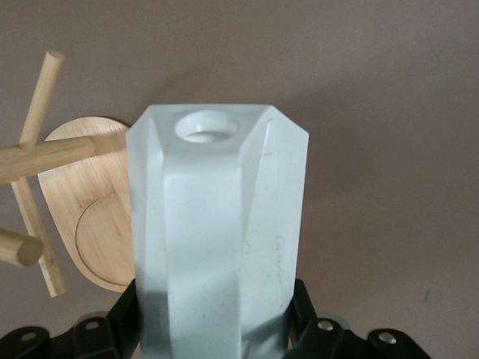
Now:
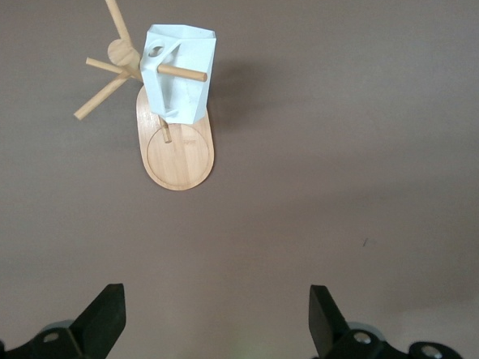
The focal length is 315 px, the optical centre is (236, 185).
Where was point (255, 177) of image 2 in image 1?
hidden
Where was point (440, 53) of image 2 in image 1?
out of view
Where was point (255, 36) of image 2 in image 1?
[205, 29]
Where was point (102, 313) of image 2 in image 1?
on the gripper
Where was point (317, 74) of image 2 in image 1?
[315, 69]
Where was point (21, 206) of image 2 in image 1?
out of view
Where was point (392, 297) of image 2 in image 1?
[475, 358]
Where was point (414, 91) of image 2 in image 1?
[469, 66]
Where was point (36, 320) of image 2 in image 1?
out of view
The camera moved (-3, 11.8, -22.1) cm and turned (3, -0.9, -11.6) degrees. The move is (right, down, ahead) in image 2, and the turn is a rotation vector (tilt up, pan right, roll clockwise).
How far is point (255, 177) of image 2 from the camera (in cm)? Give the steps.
Match in image 1: hidden, so can't triangulate
Depth ≈ 62.4 cm
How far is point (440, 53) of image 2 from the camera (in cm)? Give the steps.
Match in image 1: out of view, so can't triangulate
Depth ≈ 60.1 cm
